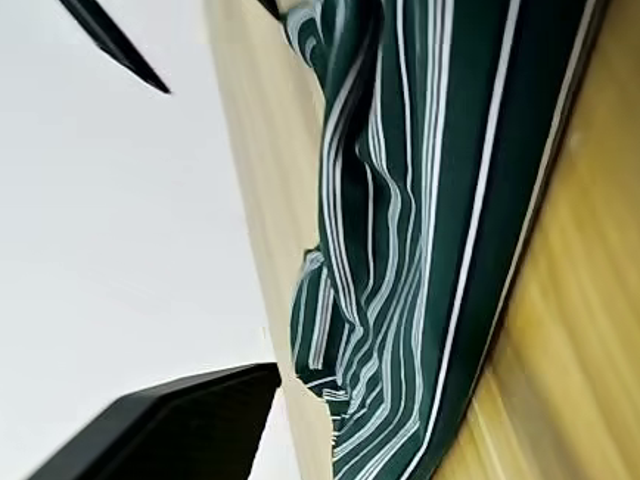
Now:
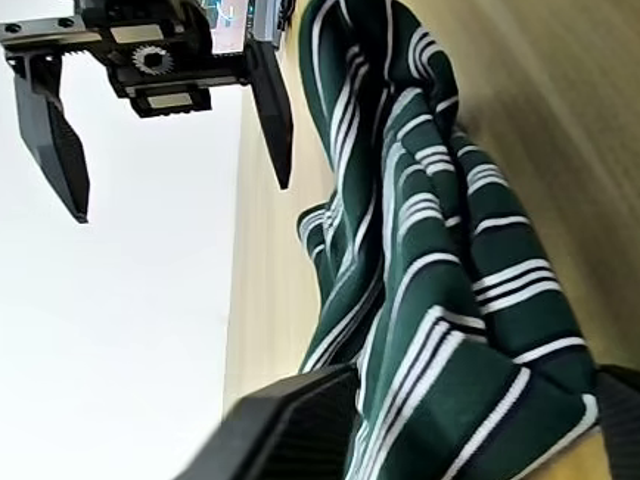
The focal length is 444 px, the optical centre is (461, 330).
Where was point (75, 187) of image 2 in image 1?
[128, 43]
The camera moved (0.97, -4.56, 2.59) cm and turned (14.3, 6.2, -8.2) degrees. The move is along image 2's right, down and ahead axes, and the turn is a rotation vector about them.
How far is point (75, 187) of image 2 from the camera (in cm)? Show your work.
Same point in image 1: (128, 43)
Lens distortion: small
Without the rotation = (128, 43) rotated by (-14.3, -6.2, 8.2) degrees = (134, 122)
Disparity in y = 122 - 187 = -65 px
Pixels from centre = 122 - 330 = -208 px
Depth = (focal length * move down - pixels from centre * move ahead) / disparity = (444 * (-4.56) - (-208) * 2.59) / (-65) = (-2024.64 - (-538.72)) / (-65) = -1485.92 / (-65) = 22.9 cm
